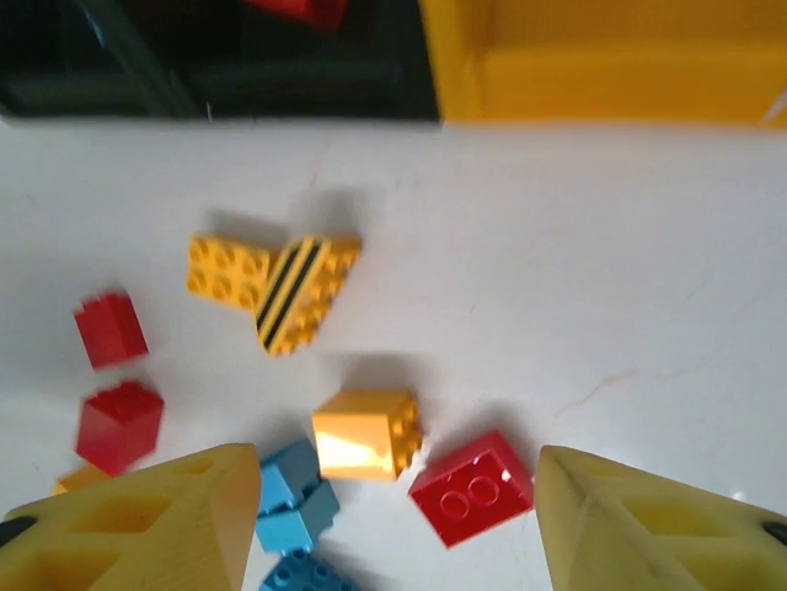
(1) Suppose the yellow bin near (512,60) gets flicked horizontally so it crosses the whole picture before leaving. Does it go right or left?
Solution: Left.
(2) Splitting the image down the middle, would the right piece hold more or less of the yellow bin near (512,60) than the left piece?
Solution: More.
